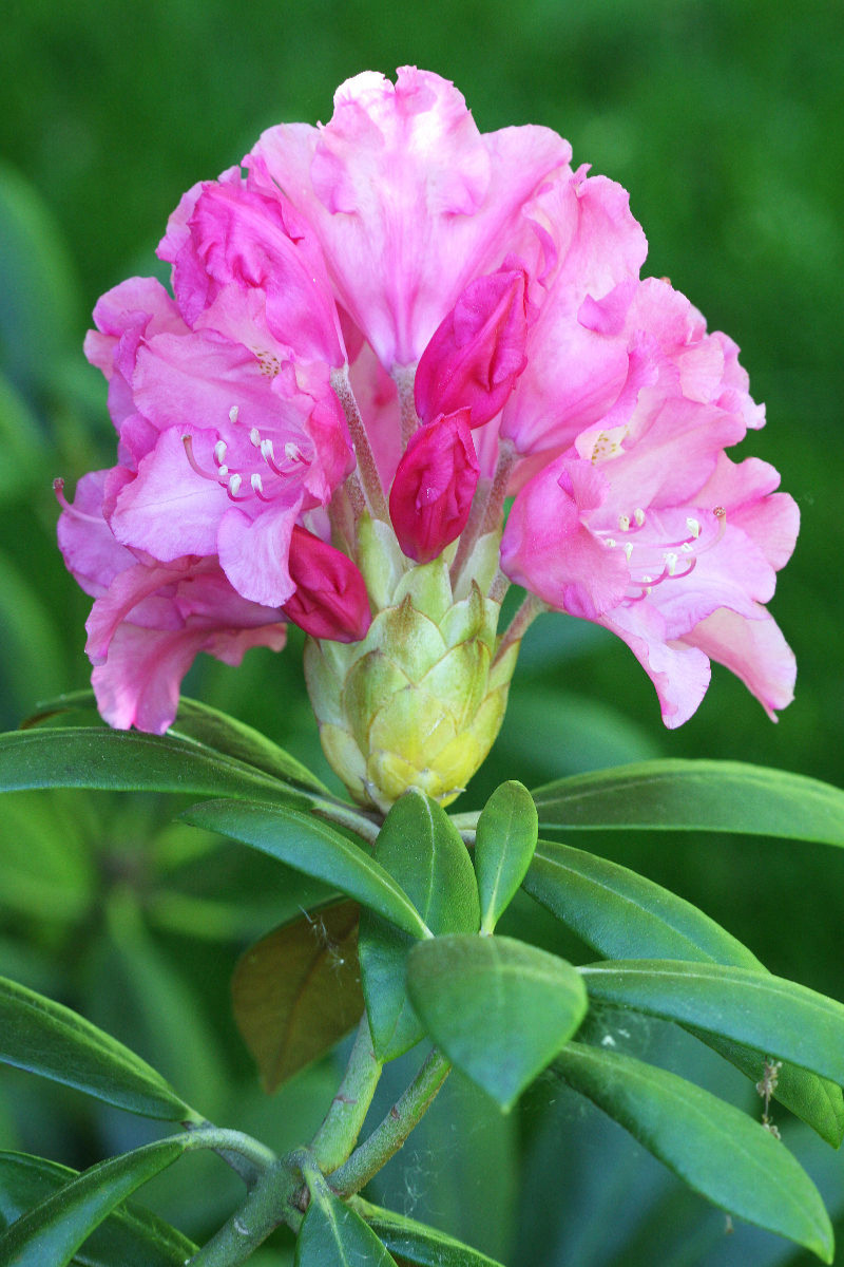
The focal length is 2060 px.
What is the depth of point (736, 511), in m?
0.30
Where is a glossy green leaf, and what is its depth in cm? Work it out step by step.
Location: (207, 735)
Edge pixels: (46, 699), (328, 791)
Size in the image = sqrt((328 - 46)**2 + (791 - 699)**2) = 297 px
Actual size ~ 4.5 cm
Distance from the camera = focal length * actual size / size in the image = 2060 * 4.5 / 297 = 31.2 cm
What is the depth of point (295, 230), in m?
0.28
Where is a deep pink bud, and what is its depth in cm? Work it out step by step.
Location: (477, 348)
Edge pixels: (427, 420), (520, 266)
Size in the image = sqrt((520 - 427)**2 + (420 - 266)**2) = 180 px
Actual size ~ 2.4 cm
Distance from the camera = focal length * actual size / size in the image = 2060 * 2.4 / 180 = 27.5 cm
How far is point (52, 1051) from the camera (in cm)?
29.6
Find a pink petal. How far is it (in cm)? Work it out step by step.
Location: (406, 199)
Edge pixels: (388, 366), (417, 72)
Size in the image = sqrt((417 - 388)**2 + (366 - 72)**2) = 295 px
Actual size ~ 4.1 cm
Distance from the camera = focal length * actual size / size in the image = 2060 * 4.1 / 295 = 28.6 cm
